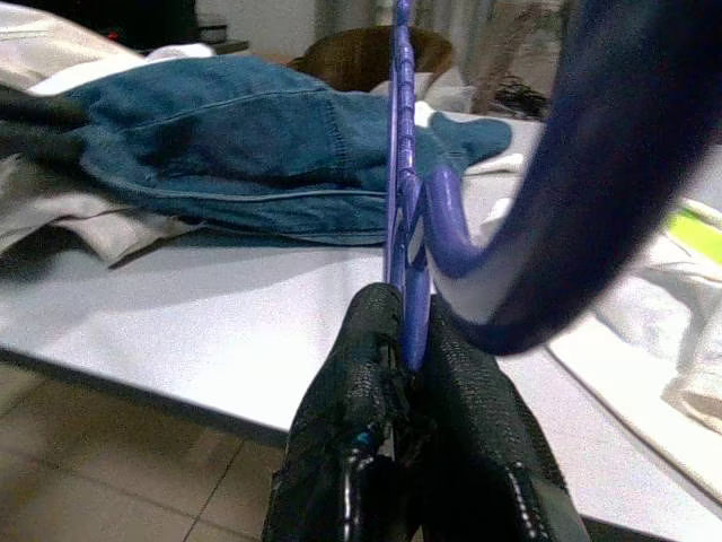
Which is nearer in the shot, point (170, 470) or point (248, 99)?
point (248, 99)

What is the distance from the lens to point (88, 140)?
278 millimetres

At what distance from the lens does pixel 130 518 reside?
0.829m

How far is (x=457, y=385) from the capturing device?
6.4cm

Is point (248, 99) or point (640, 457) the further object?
point (248, 99)

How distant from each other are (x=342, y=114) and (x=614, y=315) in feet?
0.823

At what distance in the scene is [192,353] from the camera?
0.255 metres

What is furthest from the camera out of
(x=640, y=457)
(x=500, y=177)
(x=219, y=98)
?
(x=500, y=177)

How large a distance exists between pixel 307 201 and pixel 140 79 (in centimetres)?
13.5

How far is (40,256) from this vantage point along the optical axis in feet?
1.049

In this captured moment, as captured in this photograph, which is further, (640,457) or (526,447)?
(640,457)

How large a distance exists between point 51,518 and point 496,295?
1.068 metres

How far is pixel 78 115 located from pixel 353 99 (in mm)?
213

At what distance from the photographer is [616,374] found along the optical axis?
0.815 ft

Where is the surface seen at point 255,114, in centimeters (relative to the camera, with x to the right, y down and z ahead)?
(-7.6, -10.8, 31.9)

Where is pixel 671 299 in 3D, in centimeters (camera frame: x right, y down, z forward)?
(18.5, 1.9, 27.0)

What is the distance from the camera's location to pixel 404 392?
0.065m

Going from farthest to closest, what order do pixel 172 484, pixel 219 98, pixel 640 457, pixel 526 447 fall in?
1. pixel 172 484
2. pixel 219 98
3. pixel 640 457
4. pixel 526 447

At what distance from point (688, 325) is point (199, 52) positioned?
0.432 meters

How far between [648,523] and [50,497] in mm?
1028

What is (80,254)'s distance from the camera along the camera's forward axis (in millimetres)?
325

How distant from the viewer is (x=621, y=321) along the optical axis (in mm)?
277

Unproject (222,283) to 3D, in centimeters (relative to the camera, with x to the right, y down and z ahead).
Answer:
(-9.5, 1.1, 30.8)
